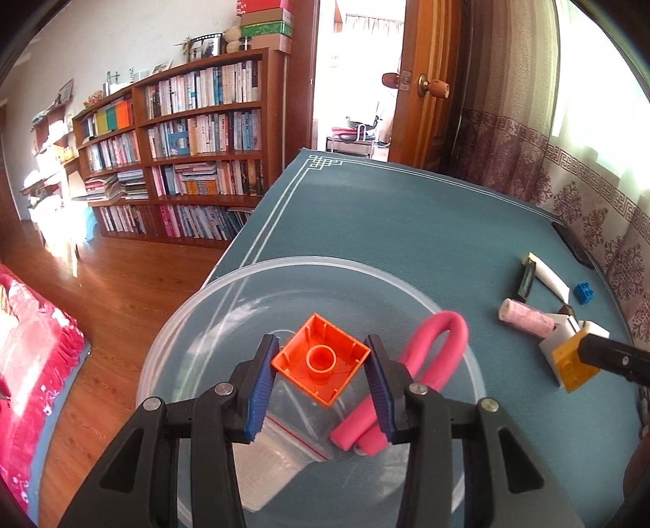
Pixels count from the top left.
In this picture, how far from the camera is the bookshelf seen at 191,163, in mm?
1120
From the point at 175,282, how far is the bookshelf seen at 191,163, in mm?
658
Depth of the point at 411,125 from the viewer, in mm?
537
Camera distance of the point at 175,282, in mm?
1206
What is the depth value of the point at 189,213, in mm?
1325
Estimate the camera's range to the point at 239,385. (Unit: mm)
78
